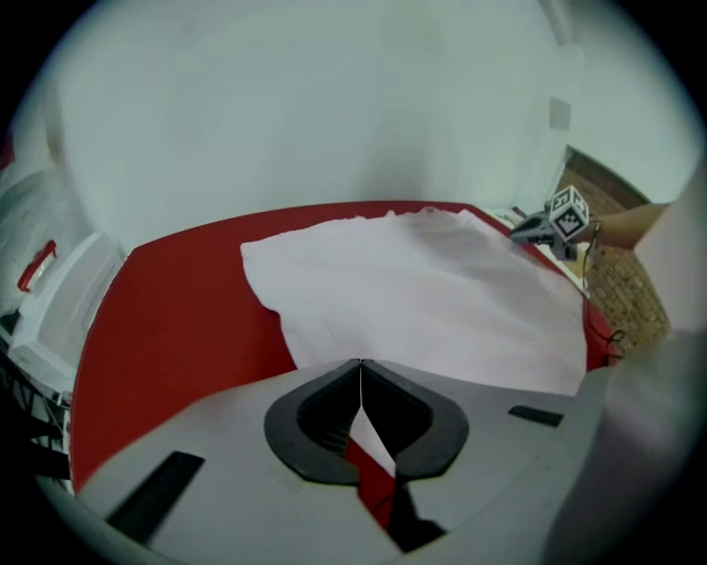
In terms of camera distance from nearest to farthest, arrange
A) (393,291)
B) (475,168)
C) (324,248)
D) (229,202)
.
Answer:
1. (393,291)
2. (324,248)
3. (229,202)
4. (475,168)

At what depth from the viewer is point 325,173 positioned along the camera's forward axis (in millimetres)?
356

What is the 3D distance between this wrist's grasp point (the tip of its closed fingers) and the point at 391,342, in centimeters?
3.9

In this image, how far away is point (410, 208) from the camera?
44.7cm

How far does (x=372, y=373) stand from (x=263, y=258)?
0.20m

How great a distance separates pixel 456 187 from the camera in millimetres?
560

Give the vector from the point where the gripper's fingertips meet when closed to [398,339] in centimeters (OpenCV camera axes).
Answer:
(2.8, 0.1, 3.4)

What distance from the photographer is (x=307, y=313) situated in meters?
0.16

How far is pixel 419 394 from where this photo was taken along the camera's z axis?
6.3 centimetres

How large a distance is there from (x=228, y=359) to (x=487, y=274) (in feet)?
1.25

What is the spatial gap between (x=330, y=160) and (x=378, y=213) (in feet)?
0.56

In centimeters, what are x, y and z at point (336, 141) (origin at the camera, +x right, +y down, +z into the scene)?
(-4.9, -31.2, 31.4)

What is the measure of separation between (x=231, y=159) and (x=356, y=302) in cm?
37.1

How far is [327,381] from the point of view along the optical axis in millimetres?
77

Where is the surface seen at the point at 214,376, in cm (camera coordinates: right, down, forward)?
(-12.6, 8.6, 10.8)

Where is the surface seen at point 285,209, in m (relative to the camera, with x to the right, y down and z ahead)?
(-0.164, -0.160, 0.346)

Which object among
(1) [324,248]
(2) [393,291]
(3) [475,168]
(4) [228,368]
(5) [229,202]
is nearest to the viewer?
(4) [228,368]

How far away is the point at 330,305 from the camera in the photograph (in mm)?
168

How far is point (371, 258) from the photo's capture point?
0.723ft

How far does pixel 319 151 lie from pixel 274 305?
34.8 centimetres

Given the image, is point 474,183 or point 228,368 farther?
point 474,183

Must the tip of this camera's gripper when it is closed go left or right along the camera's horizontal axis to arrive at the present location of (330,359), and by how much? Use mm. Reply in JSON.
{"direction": "left", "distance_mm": 31}

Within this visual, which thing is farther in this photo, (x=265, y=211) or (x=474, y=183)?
(x=474, y=183)

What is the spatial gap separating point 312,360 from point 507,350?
0.697ft

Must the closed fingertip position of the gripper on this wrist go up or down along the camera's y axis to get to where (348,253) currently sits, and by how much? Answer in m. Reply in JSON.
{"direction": "up", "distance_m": 0.089}

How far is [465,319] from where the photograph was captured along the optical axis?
169mm

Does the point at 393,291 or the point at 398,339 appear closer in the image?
the point at 398,339
